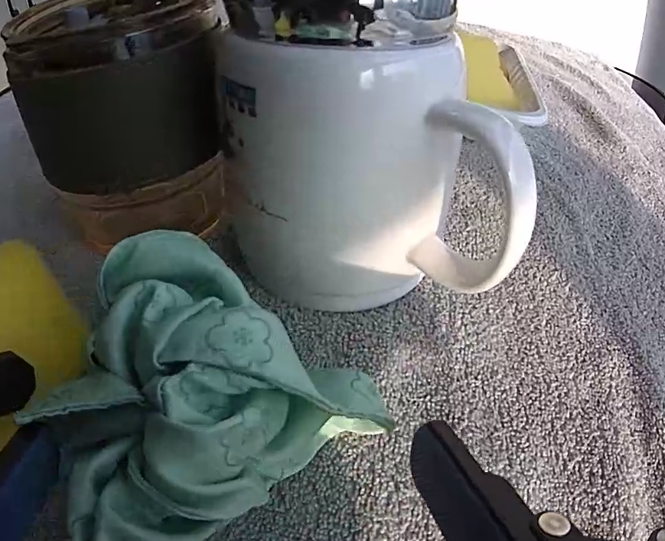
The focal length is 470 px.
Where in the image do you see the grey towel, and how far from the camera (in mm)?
(614, 377), 159 mm

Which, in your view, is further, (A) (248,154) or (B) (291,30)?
(A) (248,154)

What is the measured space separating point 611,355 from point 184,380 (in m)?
0.165

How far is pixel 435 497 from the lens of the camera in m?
0.100

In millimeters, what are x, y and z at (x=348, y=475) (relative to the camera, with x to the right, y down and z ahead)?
(7, 60, 130)

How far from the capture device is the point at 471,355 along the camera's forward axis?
166mm

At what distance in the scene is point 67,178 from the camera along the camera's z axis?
15.7 cm

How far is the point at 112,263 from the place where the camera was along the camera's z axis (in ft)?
0.388

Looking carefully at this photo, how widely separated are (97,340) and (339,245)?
0.272 ft

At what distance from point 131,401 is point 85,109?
0.103 m

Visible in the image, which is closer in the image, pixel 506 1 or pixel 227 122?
pixel 227 122

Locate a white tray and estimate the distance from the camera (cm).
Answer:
(523, 86), 30.2 cm

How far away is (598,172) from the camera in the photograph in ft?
0.906

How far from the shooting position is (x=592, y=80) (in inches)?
16.85

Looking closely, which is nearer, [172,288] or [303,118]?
[172,288]

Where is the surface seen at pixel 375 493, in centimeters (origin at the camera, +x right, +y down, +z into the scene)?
(1.5, 6.4, 12.7)

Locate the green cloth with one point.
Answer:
(200, 408)

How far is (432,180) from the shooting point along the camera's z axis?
14.7cm

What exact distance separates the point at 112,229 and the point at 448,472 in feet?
0.525

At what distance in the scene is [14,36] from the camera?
0.126m
